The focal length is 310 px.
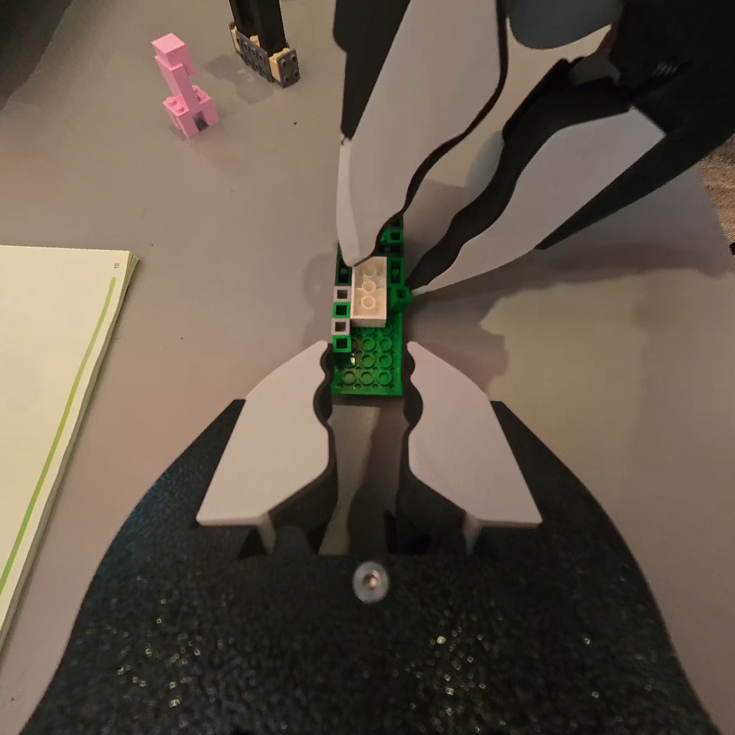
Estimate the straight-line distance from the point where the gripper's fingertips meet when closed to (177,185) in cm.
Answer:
15.6

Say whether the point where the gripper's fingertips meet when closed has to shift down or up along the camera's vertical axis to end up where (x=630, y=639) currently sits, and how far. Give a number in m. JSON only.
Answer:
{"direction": "down", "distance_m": 0.050}

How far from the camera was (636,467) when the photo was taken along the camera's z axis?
141mm

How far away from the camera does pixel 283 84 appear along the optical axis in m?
0.212

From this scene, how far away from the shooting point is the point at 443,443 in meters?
0.080

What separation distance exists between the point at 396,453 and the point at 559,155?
11.8cm

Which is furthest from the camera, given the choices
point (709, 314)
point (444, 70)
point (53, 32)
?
point (53, 32)

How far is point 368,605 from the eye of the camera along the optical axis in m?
0.047

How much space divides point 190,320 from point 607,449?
0.211 meters

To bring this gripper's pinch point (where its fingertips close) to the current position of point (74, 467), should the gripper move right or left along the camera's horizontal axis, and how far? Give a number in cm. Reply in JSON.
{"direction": "left", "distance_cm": 12.7}

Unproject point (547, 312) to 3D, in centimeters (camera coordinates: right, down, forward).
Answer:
(9.7, -2.9, 16.6)

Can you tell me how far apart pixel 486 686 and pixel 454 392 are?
68 mm

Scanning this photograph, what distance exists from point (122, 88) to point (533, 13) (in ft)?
0.867

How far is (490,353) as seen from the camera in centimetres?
15.7

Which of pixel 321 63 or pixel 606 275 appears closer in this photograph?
pixel 606 275

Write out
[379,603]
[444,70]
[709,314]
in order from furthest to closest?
[709,314]
[444,70]
[379,603]

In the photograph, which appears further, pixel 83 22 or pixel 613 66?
pixel 83 22

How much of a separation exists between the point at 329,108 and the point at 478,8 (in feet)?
0.607

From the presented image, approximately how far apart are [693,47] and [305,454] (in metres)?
0.121

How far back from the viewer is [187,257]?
0.552ft

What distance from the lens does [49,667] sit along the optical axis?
111 millimetres

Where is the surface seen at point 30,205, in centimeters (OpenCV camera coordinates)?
(-19.2, -9.2, 17.5)

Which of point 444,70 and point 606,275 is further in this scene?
point 606,275

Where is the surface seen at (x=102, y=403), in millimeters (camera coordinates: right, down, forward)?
(-122, 17, 142)

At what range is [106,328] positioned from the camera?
15.1 centimetres

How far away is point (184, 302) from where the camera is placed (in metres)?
0.160

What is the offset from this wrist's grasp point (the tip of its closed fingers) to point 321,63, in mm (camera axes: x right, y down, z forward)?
(-34, -212, 80)
